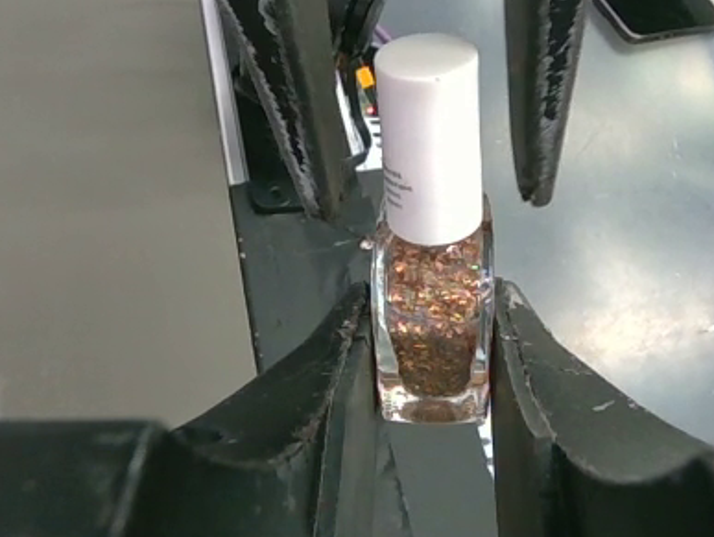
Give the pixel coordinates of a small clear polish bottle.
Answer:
(432, 318)

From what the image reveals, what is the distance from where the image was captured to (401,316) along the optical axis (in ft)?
0.381

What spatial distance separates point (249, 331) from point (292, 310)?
2.6 cm

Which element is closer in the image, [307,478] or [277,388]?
[307,478]

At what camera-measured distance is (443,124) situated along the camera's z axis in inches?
4.00

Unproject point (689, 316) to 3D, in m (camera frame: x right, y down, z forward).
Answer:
(0.234, 0.035, 0.491)

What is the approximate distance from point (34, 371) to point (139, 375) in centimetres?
4.8

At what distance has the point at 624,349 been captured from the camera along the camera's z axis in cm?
46.4

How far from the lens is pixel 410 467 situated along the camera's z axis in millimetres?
390

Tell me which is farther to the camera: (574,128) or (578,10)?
(574,128)

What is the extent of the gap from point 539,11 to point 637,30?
60.7 cm

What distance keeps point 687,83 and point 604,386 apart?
2.051ft

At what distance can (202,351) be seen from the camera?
1.305 feet

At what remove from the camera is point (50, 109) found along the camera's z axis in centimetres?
44.3

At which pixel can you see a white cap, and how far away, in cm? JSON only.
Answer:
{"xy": [432, 143], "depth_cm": 10.4}

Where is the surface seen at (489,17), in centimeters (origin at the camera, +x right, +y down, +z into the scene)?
(11.4, -21.5, 59.6)

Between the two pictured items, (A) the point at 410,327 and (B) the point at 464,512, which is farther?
(B) the point at 464,512

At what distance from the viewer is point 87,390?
374 millimetres

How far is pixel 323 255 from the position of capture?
0.440 metres
